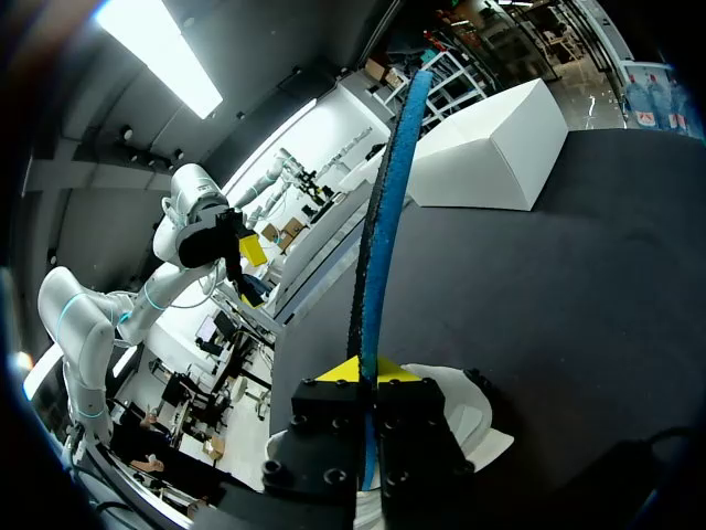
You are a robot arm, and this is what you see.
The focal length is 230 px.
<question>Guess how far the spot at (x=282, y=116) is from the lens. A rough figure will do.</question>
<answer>363 centimeters.</answer>
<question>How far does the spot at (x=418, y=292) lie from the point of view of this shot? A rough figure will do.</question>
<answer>39 centimeters.</answer>
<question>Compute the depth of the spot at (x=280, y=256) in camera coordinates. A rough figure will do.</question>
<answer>417 centimeters.</answer>
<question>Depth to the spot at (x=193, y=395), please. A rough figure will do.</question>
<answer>264 centimeters.</answer>
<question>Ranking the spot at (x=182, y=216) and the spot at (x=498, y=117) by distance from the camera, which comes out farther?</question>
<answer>The spot at (x=182, y=216).</answer>
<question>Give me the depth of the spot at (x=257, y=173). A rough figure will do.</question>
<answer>394 centimeters.</answer>
